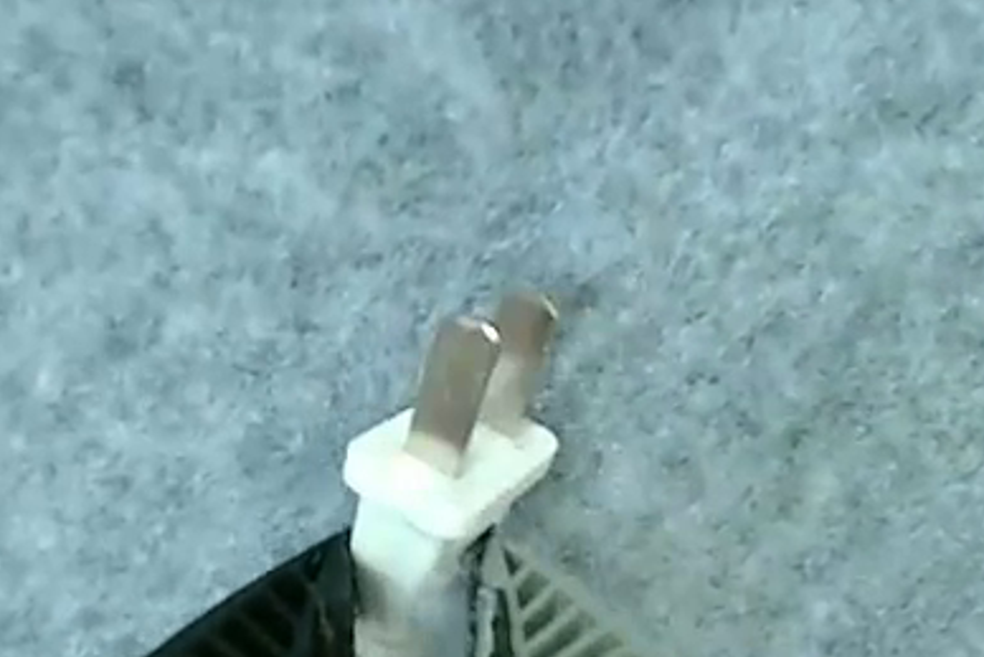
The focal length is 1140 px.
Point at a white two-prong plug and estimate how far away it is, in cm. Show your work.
Position in the image: (437, 473)
Endpoints: (347, 454), (481, 537)
Size in the image = √((481 − 347)² + (537 − 454)²) = 158 px
Actual size ≈ 1.6 cm
Depth = focal length × actual size ÷ size in the image = 1140 × 1.6 ÷ 158 = 11.5 cm
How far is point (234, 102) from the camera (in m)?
0.102
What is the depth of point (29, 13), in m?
0.094
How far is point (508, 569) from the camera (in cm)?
11.9
